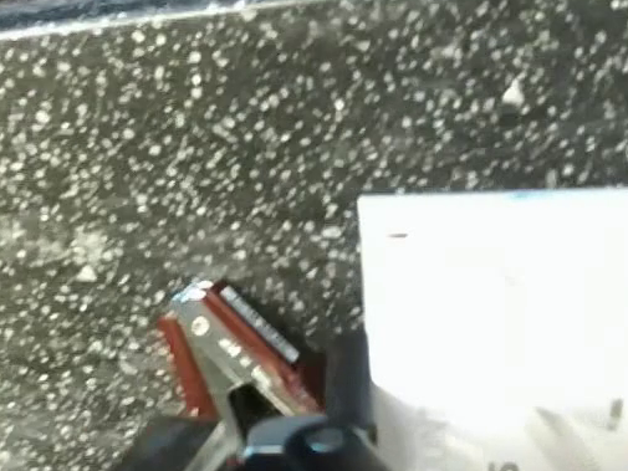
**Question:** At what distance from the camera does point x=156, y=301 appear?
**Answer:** 254mm

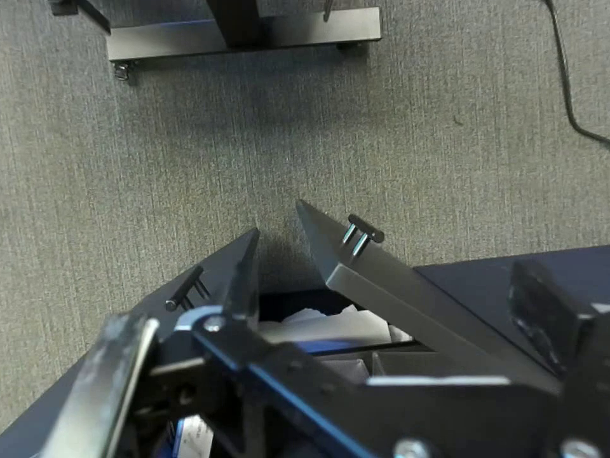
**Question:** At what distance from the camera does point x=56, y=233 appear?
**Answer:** 1154mm

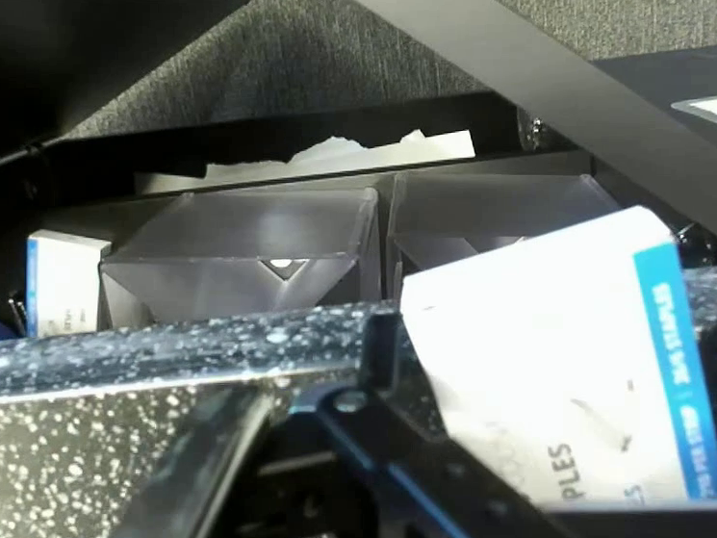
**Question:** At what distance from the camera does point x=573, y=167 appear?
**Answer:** 526mm

